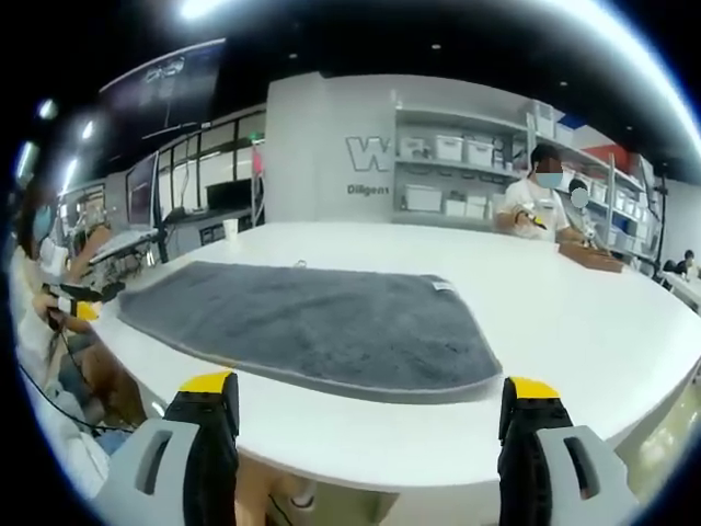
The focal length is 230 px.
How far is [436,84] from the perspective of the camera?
2243 mm

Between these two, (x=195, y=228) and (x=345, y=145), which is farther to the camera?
(x=345, y=145)

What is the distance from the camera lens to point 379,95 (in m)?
2.408

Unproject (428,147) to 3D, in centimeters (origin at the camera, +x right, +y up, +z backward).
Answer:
(75.3, 138.1, -223.4)

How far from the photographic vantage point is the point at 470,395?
0.203 meters

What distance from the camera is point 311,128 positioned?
268.5cm

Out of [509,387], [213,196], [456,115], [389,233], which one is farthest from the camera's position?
[213,196]

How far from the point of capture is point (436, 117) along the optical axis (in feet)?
6.990

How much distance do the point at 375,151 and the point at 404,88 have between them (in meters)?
1.052

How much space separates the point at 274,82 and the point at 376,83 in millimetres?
1562

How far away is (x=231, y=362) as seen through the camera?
9.27 inches

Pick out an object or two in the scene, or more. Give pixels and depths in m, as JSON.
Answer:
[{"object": "towel", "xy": [318, 323], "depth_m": 0.329}]

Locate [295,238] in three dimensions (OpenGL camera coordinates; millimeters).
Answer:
(-258, 131, -879)

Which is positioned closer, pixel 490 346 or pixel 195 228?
pixel 490 346

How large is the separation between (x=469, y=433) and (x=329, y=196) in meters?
3.070

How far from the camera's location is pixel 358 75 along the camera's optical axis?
2.319 metres

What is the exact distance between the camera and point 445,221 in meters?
2.485

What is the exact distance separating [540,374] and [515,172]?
2.621 meters
